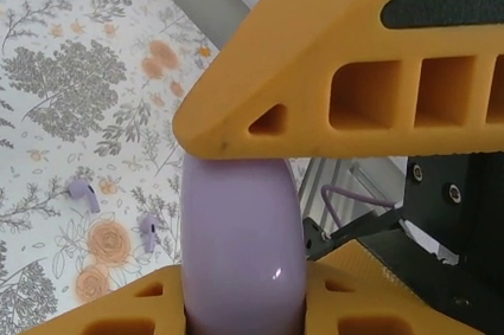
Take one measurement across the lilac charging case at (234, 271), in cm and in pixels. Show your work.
Physical size ≈ 1.9 cm
Opposite edges: (182, 271), (305, 271)
Size in pixels = 305 - 182 = 123 px
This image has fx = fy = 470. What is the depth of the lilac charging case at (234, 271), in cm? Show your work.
Depth = focal length × physical size / size in pixels = 470 × 1.9 / 123 = 7.3 cm
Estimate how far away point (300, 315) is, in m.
0.072
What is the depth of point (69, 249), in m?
0.355
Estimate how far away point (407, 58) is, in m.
0.067
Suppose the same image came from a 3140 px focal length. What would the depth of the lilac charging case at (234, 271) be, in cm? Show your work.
Depth = focal length × physical size / size in pixels = 3140 × 1.9 / 123 = 48.5 cm
